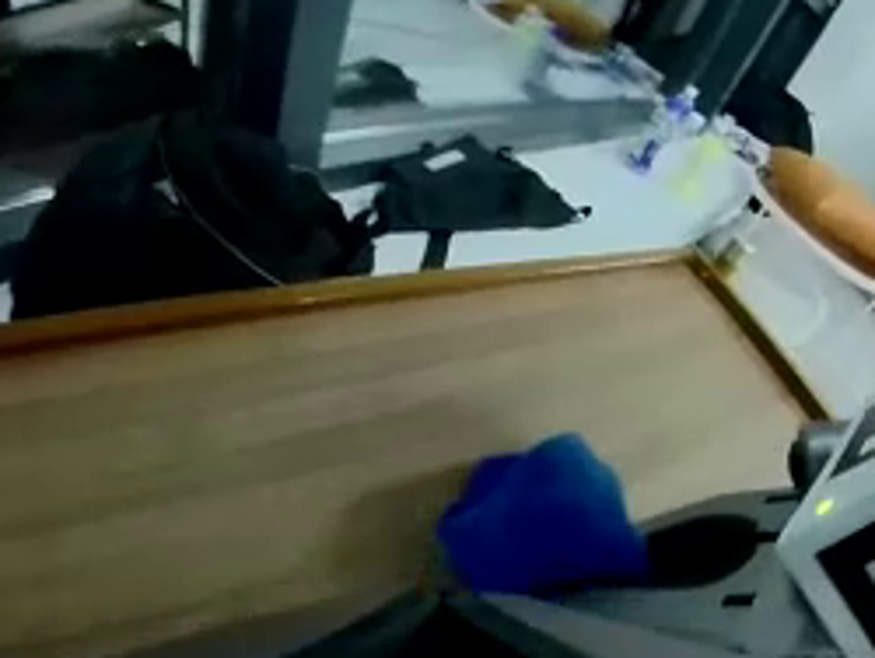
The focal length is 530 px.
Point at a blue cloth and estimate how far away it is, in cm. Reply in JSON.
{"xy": [537, 516], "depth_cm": 20.4}
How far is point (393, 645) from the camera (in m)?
0.087
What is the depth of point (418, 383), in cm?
27.8
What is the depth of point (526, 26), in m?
1.346
